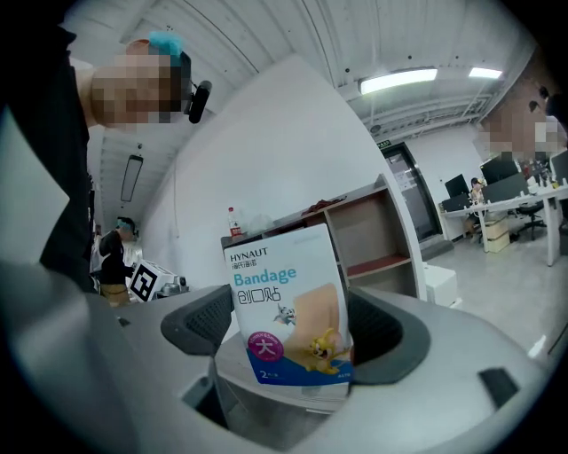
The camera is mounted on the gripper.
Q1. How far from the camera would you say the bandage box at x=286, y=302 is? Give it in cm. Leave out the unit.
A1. 8.6

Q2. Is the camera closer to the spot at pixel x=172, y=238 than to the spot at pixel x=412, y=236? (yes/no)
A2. No

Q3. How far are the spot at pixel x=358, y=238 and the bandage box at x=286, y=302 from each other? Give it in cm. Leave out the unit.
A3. 59.1

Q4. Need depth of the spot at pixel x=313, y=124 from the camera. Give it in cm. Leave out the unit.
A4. 68.3

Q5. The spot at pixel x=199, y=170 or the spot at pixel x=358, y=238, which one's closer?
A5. spot at pixel x=358, y=238

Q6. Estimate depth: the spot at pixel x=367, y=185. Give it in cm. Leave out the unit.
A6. 56.2

